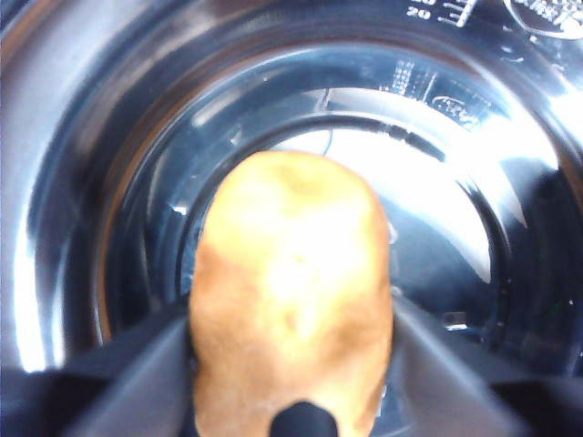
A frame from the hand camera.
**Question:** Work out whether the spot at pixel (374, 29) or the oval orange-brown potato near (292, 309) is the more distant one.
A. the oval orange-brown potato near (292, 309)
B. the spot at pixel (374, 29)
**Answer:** B. the spot at pixel (374, 29)

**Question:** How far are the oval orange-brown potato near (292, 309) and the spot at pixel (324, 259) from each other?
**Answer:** 13 millimetres.

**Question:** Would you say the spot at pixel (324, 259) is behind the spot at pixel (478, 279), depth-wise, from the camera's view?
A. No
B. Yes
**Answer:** A. No

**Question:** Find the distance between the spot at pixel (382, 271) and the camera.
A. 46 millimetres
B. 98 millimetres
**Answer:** B. 98 millimetres

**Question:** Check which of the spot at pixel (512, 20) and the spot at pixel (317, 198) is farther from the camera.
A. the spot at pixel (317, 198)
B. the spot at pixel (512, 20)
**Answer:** B. the spot at pixel (512, 20)

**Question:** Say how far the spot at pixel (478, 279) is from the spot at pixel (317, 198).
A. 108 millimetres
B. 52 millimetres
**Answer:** A. 108 millimetres

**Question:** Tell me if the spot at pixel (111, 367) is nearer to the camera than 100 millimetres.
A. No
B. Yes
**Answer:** B. Yes

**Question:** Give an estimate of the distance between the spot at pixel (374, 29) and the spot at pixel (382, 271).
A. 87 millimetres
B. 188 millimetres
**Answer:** A. 87 millimetres

